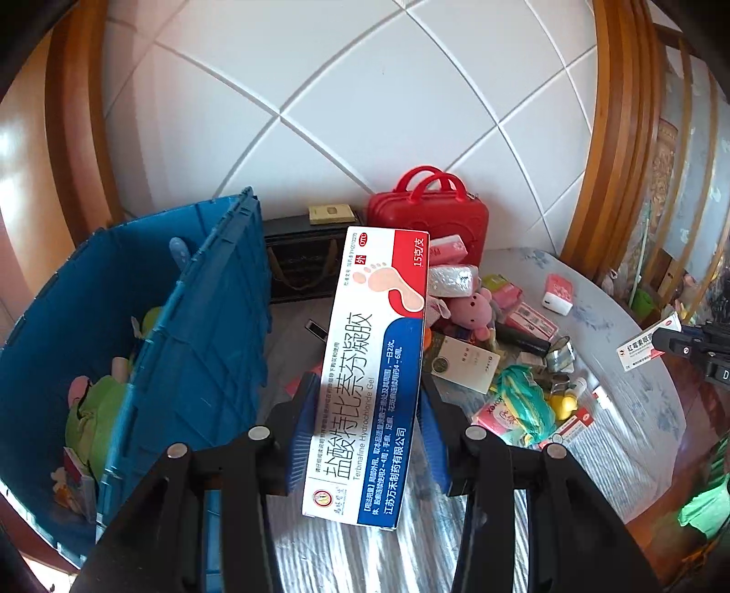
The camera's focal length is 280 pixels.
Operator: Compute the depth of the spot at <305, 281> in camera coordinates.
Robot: From the viewpoint of this photo, the spot at <305, 281> is 25.4 inches away.
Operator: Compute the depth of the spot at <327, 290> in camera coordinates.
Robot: From the viewpoint of this photo, the spot at <327, 290> is 26.6 inches away.
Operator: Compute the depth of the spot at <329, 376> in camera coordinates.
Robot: From the viewpoint of this photo, the spot at <329, 376> is 4.6 inches away.
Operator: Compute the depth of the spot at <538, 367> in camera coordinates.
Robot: From the viewpoint of this photo, the spot at <538, 367> is 19.3 inches away.
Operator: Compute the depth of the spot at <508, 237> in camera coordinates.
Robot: From the viewpoint of this photo, the spot at <508, 237> is 35.0 inches away.
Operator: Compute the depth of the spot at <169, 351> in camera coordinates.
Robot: From the viewpoint of this photo, the spot at <169, 351> is 7.1 inches away.
